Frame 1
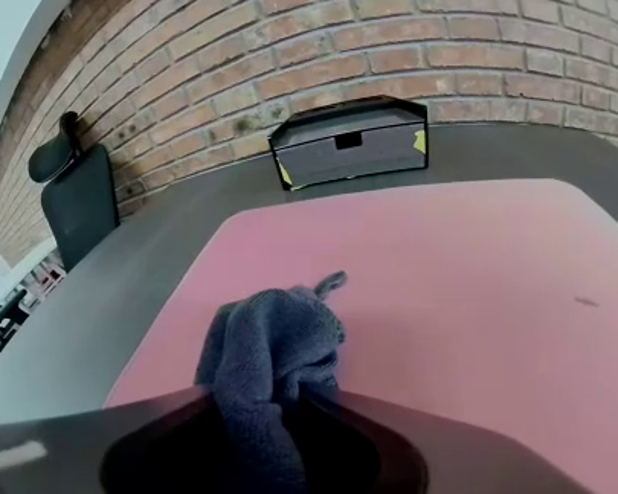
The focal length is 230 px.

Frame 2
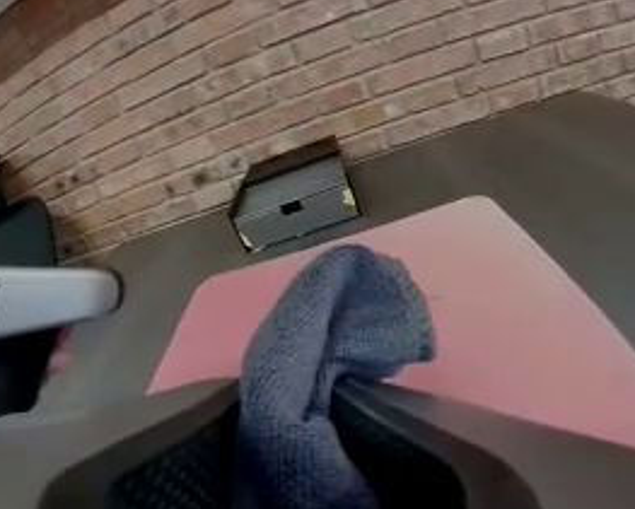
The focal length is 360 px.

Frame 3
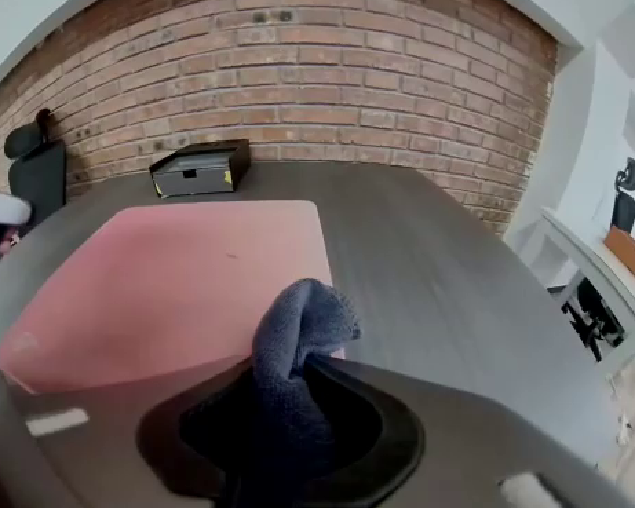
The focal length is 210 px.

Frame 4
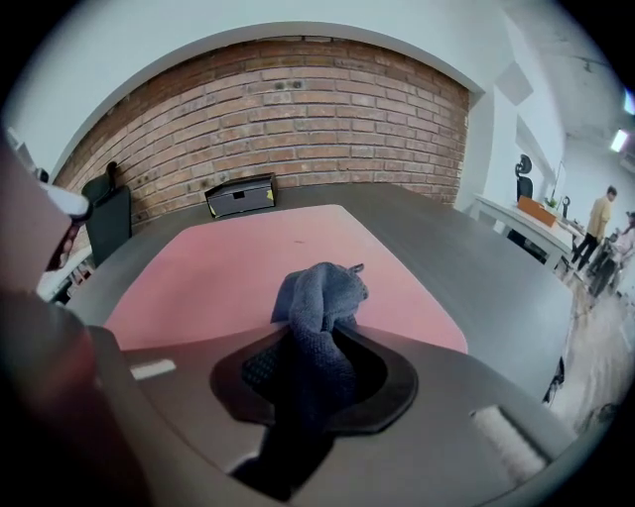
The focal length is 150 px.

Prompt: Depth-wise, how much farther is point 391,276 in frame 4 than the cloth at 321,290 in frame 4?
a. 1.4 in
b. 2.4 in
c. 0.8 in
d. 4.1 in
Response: b

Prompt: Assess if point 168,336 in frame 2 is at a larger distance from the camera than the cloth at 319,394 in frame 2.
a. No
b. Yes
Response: b

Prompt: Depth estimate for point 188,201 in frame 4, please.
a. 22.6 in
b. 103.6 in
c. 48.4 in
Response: a

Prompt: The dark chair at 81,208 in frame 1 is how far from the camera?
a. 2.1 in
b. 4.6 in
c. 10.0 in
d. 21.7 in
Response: d

